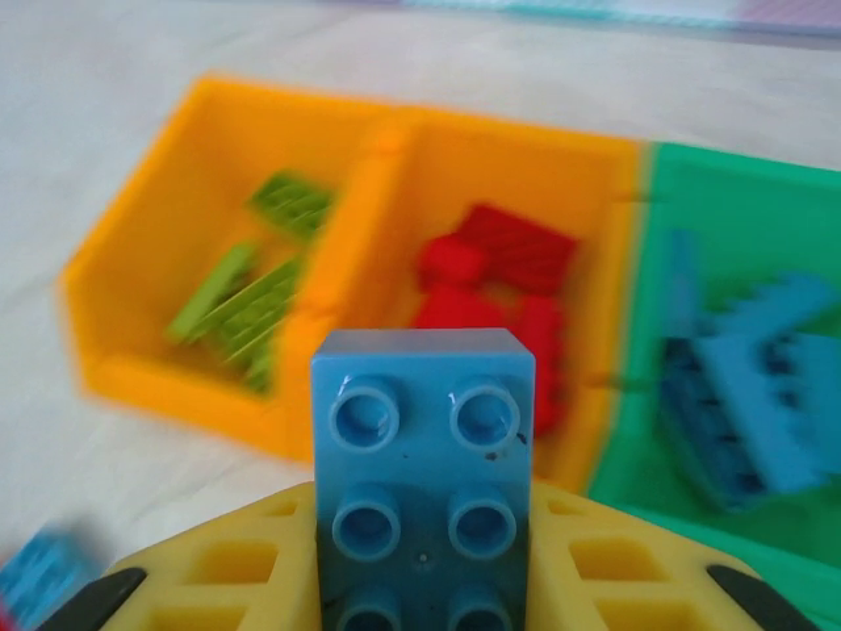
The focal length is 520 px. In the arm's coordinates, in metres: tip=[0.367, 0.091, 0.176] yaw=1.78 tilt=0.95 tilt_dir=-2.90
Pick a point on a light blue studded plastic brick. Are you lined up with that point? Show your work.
Light blue studded plastic brick: at (423, 446)
Where the gripper would land if lowered vertically: (422, 512)
Gap right in the image ~ 0.001 m
Gap up in the image ~ 0.006 m
Image right, in the arm's axes = (cos(yaw), sin(yaw)) = (cos(1.78), sin(1.78)) = (-0.208, 0.978)
Image up, in the arm's axes = (-sin(yaw), cos(yaw)) = (-0.978, -0.208)
Move = gap right * image right + gap up * image up = 0.001 * (-0.208, 0.978) + 0.006 * (-0.978, -0.208) = (-0.006, 0.000) m
Target = tip + move = (0.367, 0.091) + (-0.006, 0.000) = (0.361, 0.091) m
Length of the move = sqrt((-0.006)**2 + 0.000**2) = 0.006 m
Lined up (within 0.02 m)? 0.006 < 0.02, so yes
